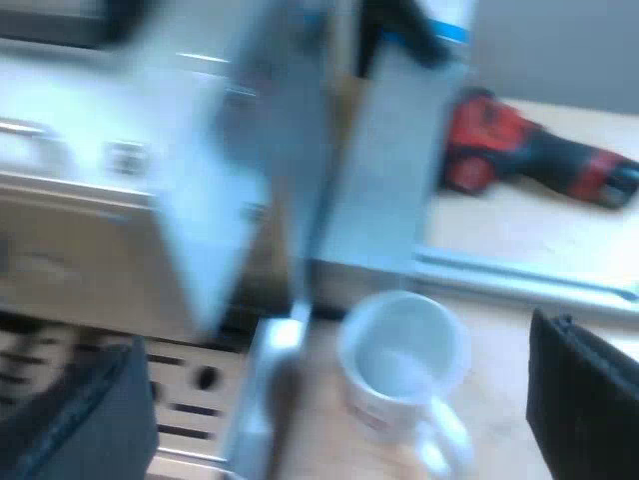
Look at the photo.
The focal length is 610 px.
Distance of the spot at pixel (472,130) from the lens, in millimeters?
Around 591 millimeters.
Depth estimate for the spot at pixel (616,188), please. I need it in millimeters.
Close to 575 millimeters.
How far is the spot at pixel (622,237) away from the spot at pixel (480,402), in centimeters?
roughly 22.3 centimeters
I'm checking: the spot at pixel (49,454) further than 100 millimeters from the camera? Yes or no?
No.
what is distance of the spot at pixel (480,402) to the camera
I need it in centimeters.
The camera is 48.2 centimeters from the spot at pixel (480,402).
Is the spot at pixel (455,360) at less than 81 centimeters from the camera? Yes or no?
Yes.
